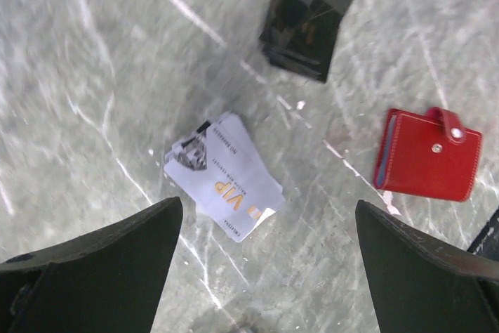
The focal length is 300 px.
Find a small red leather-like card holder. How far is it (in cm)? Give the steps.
Location: (429, 154)
Endpoints: (421, 195), (437, 107)
Span in pixels = √((437 − 421)² + (195 − 107)²) = 89 px
Actual span ≈ 8.6 cm
Distance = focal length × actual span / span in pixels = 300 × 8.6 / 89 = 29.0 cm
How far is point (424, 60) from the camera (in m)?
0.293
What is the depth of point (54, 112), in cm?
21.2
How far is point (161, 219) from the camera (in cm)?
12.3
